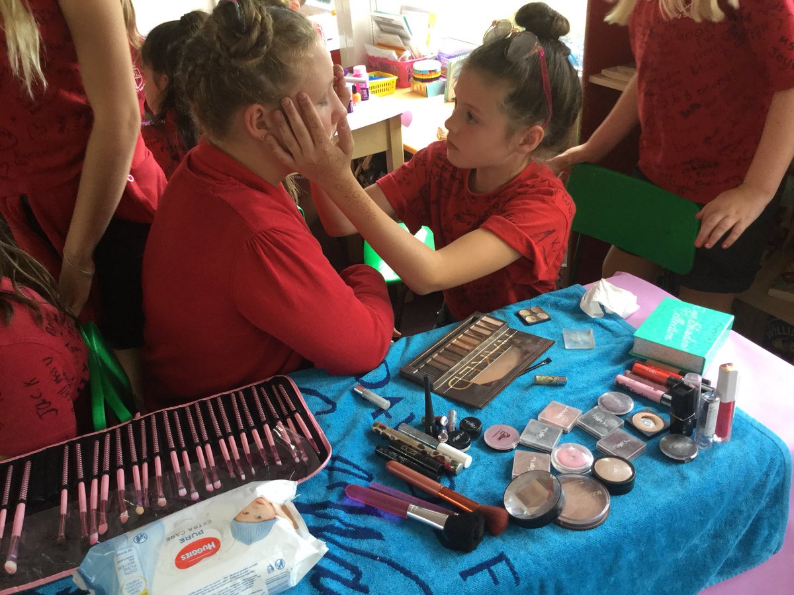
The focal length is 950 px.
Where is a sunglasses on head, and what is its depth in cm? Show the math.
Pixel: (521, 51)
Endpoints: (497, 20), (550, 119)
Apparent span = sqrt((550 - 497)**2 + (119 - 20)**2) = 112 px
Real span ~ 14.6 cm
Depth = focal length * real span / apparent span = 950 * 14.6 / 112 = 123.8 cm
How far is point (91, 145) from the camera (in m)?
1.228
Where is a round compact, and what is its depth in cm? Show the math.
Pixel: (534, 499)
Endpoints: (507, 511), (561, 486)
Apparent span = sqrt((561 - 507)**2 + (511 - 486)**2) = 60 px
Real span ~ 5.9 cm
Depth = focal length * real span / apparent span = 950 * 5.9 / 60 = 93.4 cm
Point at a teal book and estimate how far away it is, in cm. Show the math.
Pixel: (682, 334)
Endpoints: (634, 340), (730, 330)
Apparent span = sqrt((730 - 634)**2 + (340 - 330)**2) = 97 px
Real span ~ 11.2 cm
Depth = focal length * real span / apparent span = 950 * 11.2 / 97 = 109.7 cm
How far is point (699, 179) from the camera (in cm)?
150.4
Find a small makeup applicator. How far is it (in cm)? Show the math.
Pixel: (449, 525)
Endpoints: (345, 488), (481, 538)
Apparent span = sqrt((481 - 345)**2 + (538 - 488)**2) = 145 px
Real span ~ 14.1 cm
Depth = focal length * real span / apparent span = 950 * 14.1 / 145 = 92.4 cm
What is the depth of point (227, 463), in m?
0.991
